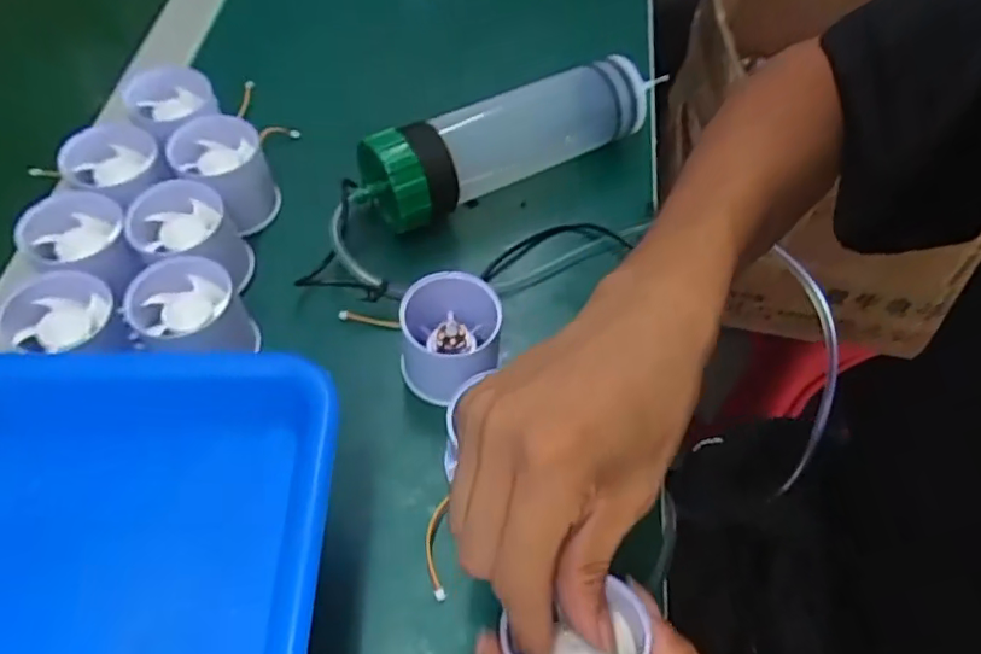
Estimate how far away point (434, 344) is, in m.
0.35
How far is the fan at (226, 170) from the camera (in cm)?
43.3
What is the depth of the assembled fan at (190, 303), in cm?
37.4
